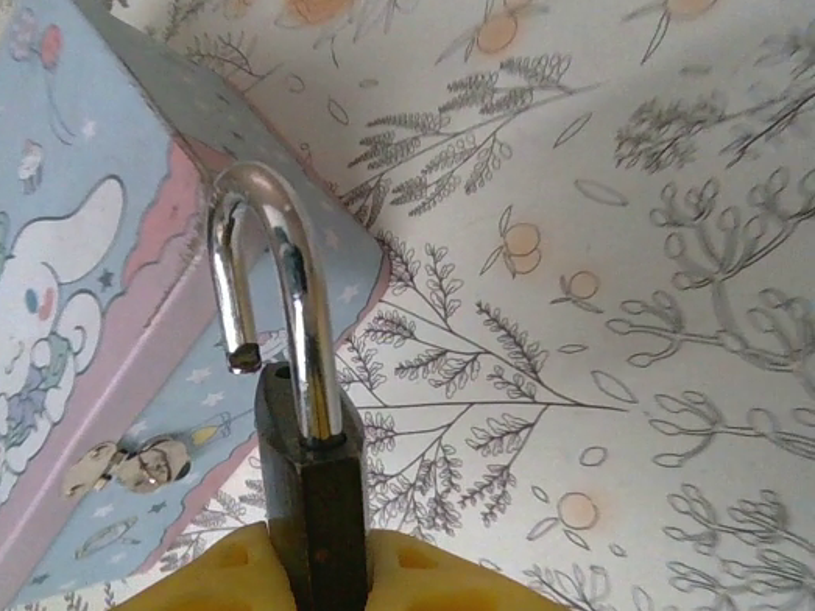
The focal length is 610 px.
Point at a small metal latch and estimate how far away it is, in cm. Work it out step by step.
Pixel: (162, 460)
Opposite edges: (67, 473), (190, 461)
Size in pixels = √((190 - 67)² + (473 - 461)²) = 124 px
Physical size ≈ 3.6 cm
Distance = focal length × physical size / size in pixels = 610 × 3.6 / 124 = 17.7 cm
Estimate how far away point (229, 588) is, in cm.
7.4
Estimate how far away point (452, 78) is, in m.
0.178
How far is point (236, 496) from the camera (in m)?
0.217
